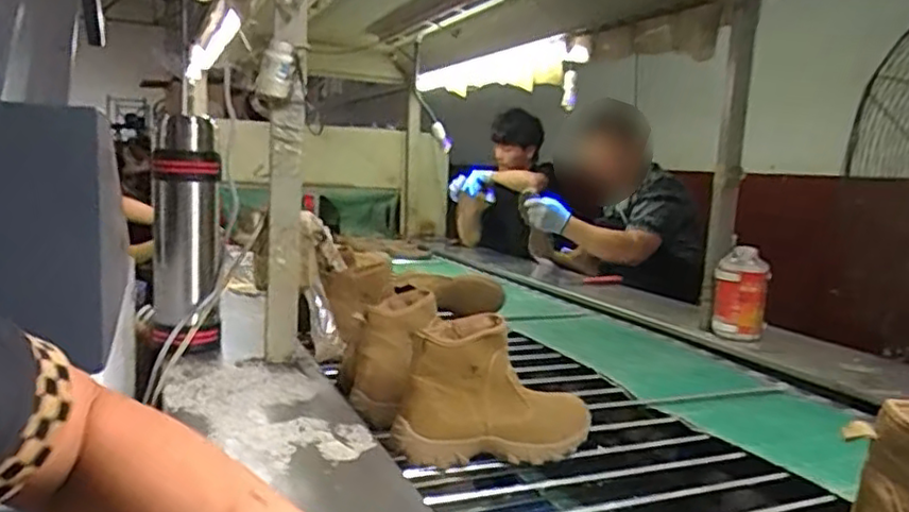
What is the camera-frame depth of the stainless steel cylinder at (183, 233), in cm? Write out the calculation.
Opposite edges: (191, 115), (191, 351)
Real size parallel to the image plane ≈ 41.7 cm
Size in the image = 351 − 115 = 236 px
Focal length ≈ 700 px
Distance = focal length × real size ÷ size in the image = 700 × 41.7 ÷ 236 = 123.7 cm
